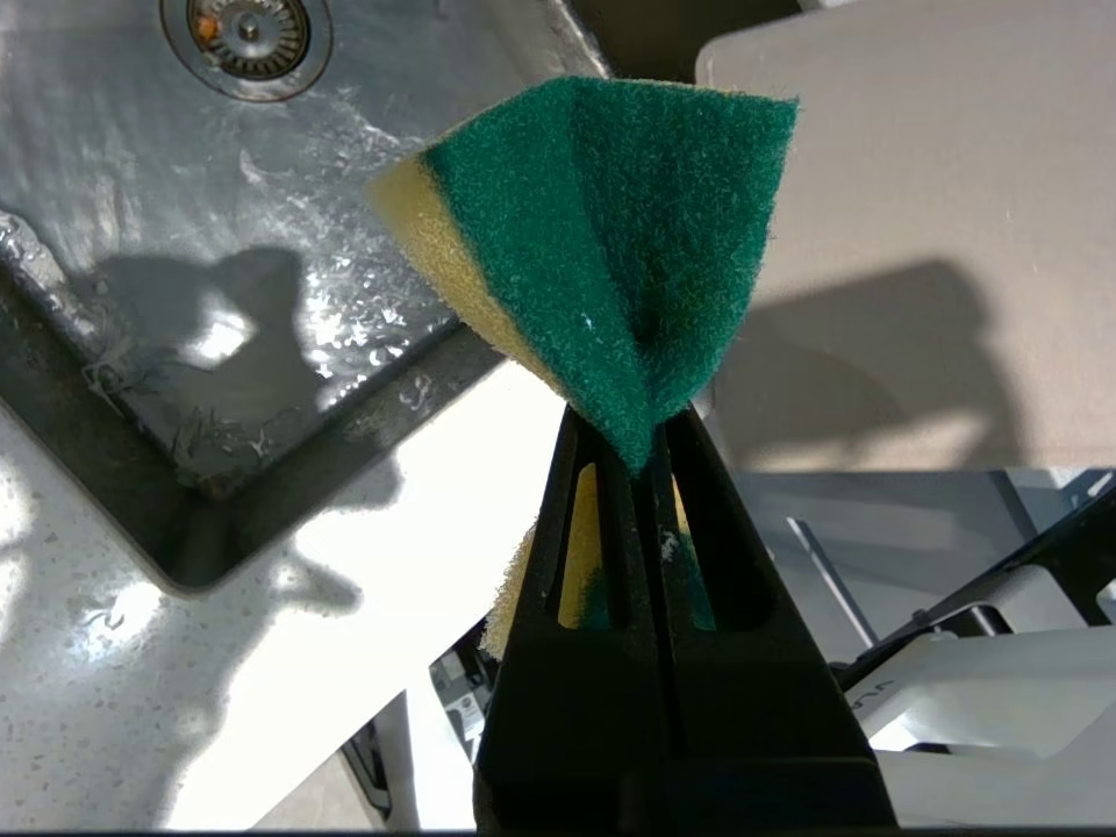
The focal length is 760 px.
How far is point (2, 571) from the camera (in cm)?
31.9
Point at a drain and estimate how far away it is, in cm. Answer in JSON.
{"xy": [254, 44], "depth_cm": 48.3}
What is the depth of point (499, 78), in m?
0.54
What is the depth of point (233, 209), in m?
0.47
